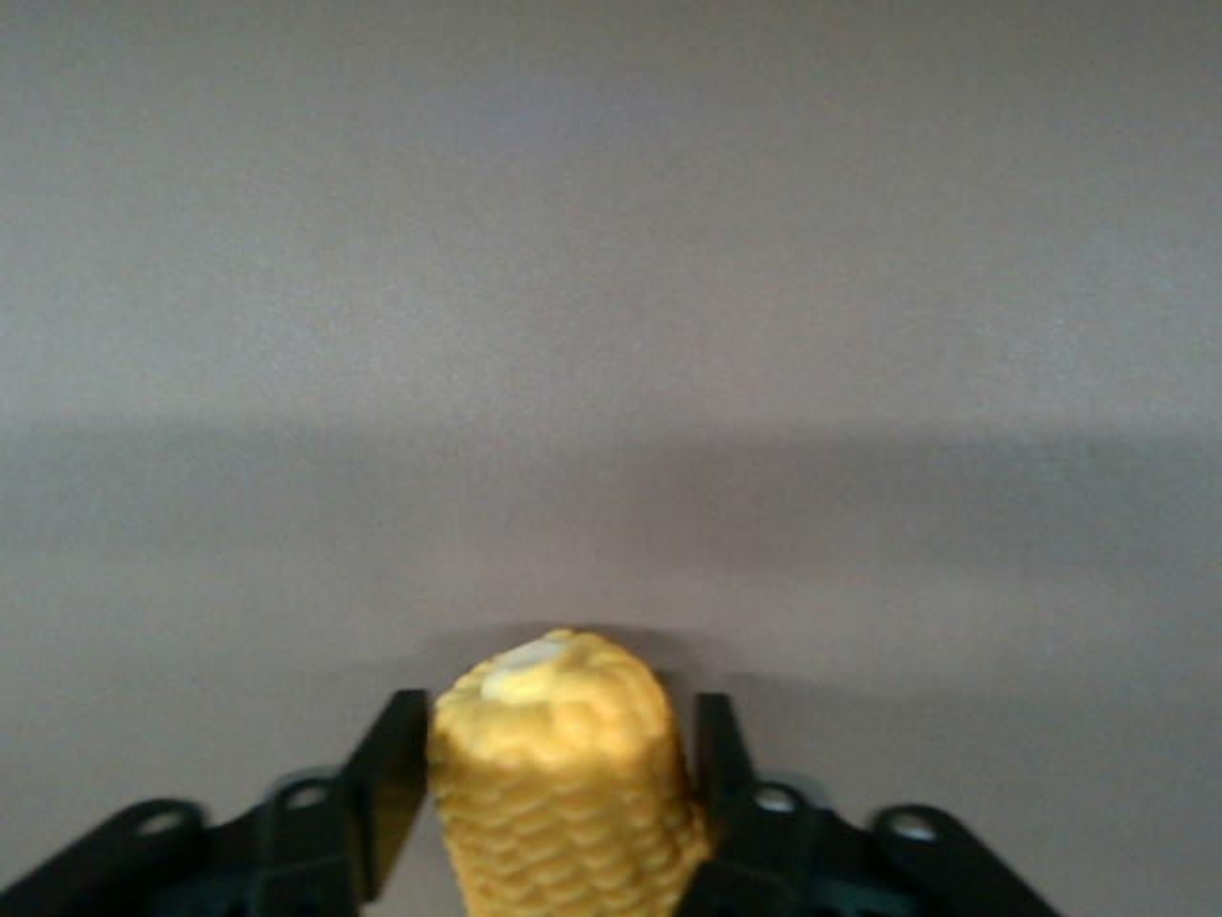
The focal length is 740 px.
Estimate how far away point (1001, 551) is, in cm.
15.7
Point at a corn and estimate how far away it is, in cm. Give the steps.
Pixel: (558, 774)
Opposite edges: (441, 820), (682, 753)
Size in the image = √((682 - 441)² + (820 - 753)²) = 250 px
Real size ≈ 4.7 cm
Distance = focal length × real size / size in the image = 740 × 4.7 / 250 = 13.9 cm
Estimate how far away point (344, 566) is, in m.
0.169
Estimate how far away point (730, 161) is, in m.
0.156
